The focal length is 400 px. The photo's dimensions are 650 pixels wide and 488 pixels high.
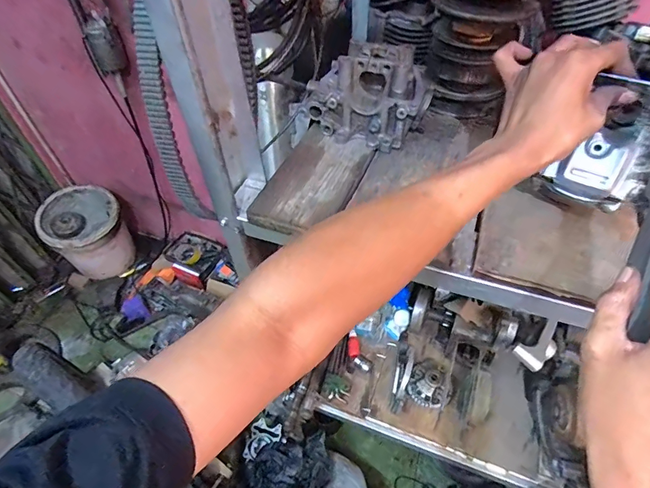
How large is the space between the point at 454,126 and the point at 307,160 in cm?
23.6

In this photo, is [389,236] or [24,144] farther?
[24,144]

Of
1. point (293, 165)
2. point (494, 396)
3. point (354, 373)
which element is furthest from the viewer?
point (354, 373)

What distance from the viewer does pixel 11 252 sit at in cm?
172.2

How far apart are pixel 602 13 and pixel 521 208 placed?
0.36m

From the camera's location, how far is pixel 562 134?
332mm

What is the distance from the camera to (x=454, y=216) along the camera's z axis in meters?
0.31

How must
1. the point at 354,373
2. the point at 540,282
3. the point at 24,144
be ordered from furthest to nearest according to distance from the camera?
the point at 24,144, the point at 354,373, the point at 540,282

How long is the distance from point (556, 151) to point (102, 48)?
3.761ft

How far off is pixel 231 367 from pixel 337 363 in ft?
2.40

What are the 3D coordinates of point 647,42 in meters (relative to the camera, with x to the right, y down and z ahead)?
(0.448, -0.280, 0.552)

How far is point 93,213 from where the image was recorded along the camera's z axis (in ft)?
4.99

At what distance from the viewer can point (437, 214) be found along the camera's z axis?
0.31 m

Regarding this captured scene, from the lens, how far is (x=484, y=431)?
2.747 ft

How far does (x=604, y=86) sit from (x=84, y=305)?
1864 mm

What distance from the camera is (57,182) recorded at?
1.75m

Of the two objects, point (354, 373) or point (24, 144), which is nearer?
point (354, 373)

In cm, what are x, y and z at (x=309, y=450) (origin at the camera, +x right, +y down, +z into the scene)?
(-4.3, 57.6, 110.8)

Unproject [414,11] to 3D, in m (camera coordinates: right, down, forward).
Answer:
(0.151, -0.390, 0.669)

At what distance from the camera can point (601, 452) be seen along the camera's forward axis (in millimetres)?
241

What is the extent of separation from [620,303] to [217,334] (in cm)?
26.0

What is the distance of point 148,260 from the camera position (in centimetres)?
179.5

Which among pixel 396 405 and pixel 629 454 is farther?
pixel 396 405
